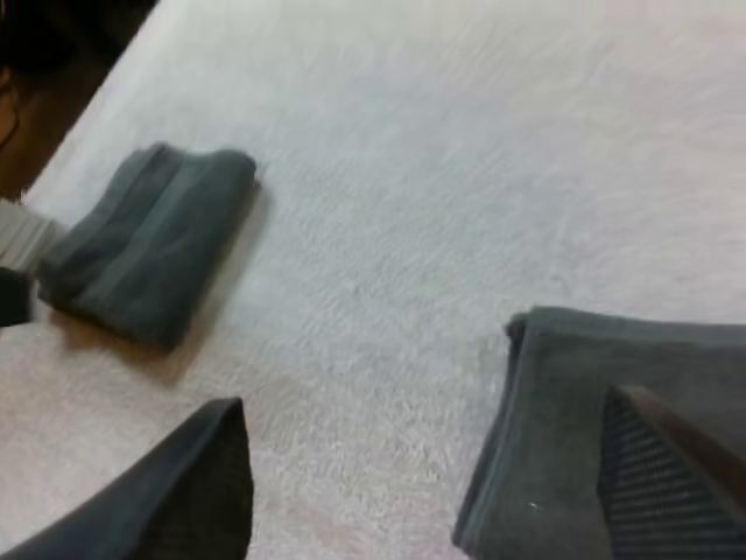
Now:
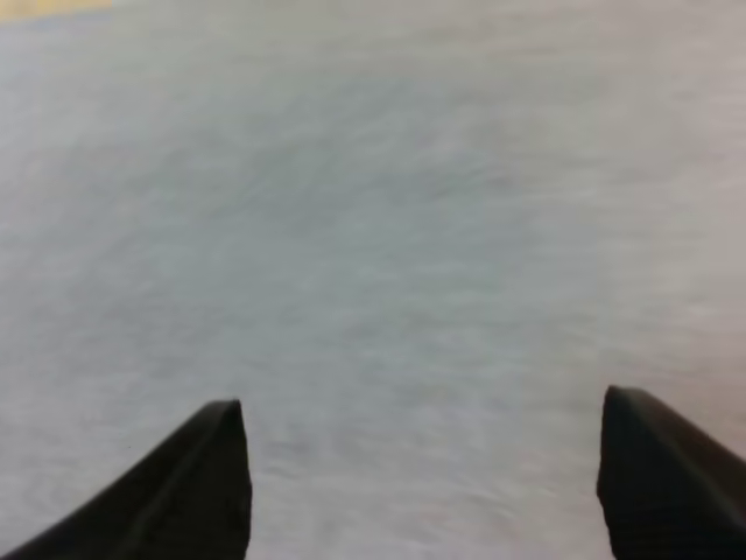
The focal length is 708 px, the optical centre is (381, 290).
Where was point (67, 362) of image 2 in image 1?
[464, 220]
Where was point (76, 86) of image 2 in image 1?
out of view
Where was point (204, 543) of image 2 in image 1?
on the gripper
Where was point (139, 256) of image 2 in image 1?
[556, 138]
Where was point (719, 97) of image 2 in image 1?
out of view
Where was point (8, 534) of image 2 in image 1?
[383, 359]
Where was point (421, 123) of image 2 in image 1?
out of view
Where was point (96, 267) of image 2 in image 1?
[507, 139]
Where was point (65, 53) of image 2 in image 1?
out of view
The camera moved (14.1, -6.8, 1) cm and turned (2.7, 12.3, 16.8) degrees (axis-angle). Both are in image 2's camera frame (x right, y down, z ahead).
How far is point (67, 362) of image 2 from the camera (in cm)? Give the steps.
Same point in image 1: (464, 220)
Lens distortion: small
Corrected for the turn = (464, 220) rotated by (-2.7, -12.3, -16.8) degrees = (295, 254)
Parallax in x = 295 - 67 = 228 px
Pixels from centre = 295 - 381 = -86 px
Depth = (focal length × move right - pixels from centre × move ahead) / parallax = (708 × 14.1 - (-86) × 1) / 228 = (9982.8 - (-86)) / 228 = 10068.8 / 228 = 44.2 cm
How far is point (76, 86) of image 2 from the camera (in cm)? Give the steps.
Same point in image 1: out of view, so can't triangulate
Depth ≈ 54.3 cm
